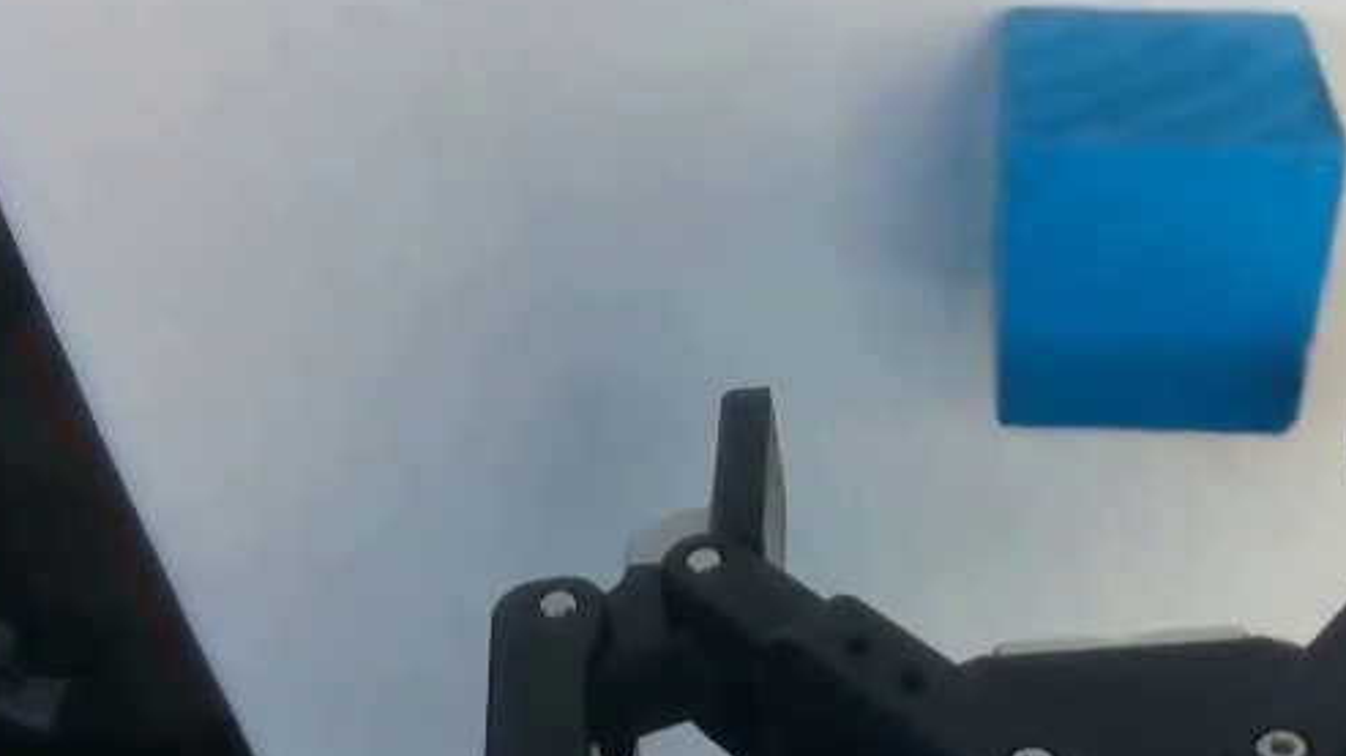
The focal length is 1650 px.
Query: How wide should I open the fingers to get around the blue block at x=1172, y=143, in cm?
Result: To grasp the blue block at x=1172, y=143, the gripper must open about 4.9 cm.
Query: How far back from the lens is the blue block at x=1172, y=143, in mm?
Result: The blue block at x=1172, y=143 sits 240 mm from the camera.
